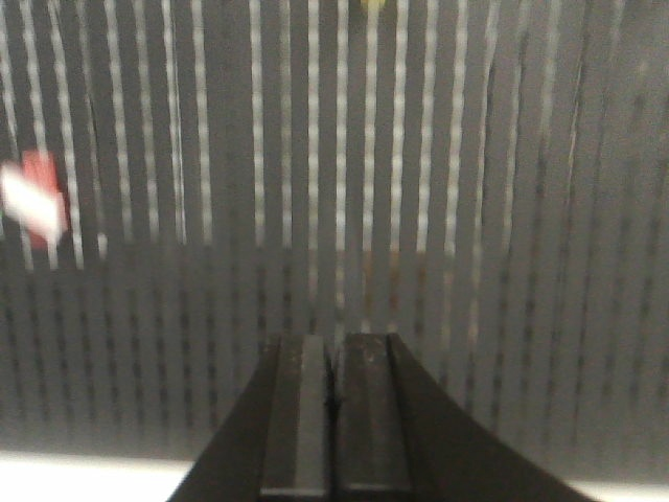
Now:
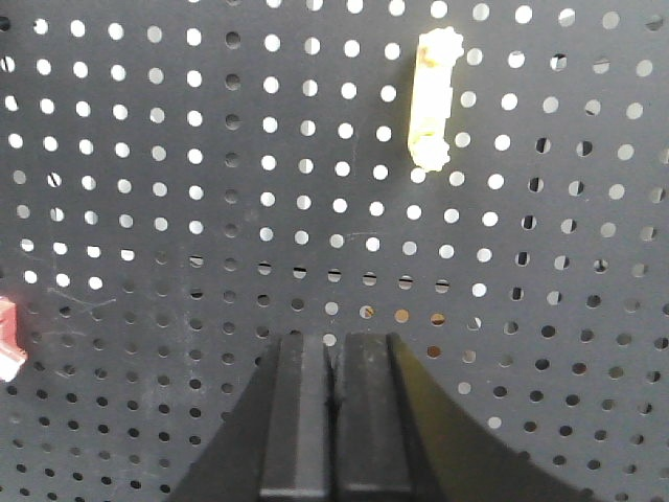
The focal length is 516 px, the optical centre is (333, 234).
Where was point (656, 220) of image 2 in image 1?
[551, 81]
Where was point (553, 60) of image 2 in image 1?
out of view
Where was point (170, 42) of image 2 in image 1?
out of view
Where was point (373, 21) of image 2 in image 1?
out of view
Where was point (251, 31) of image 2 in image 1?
out of view
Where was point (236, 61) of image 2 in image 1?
out of view
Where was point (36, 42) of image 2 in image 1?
out of view
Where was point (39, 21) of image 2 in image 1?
out of view
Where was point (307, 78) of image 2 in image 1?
out of view
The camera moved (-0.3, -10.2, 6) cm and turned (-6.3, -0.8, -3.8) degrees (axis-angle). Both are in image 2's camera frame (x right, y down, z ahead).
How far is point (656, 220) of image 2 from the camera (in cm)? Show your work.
Match in image 1: (551, 81)
Lens distortion: small
Corrected for the turn = (551, 81) rotated by (6.3, 0.8, 3.8) degrees = (580, 32)
Parallax in y = 32 - 220 = -188 px
Pixels from centre = 32 - 234 = -202 px
Depth = (focal length * move down - pixels from centre * move ahead) / parallax = (516 * (-10.2) - (-202) * 6) / (-188) = (-5263.2 - (-1212)) / (-188) = -4051.2 / (-188) = 21.5 cm
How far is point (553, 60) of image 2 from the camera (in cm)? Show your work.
Match in image 1: out of view, so can't triangulate
Estimated depth ~ 20.4 cm
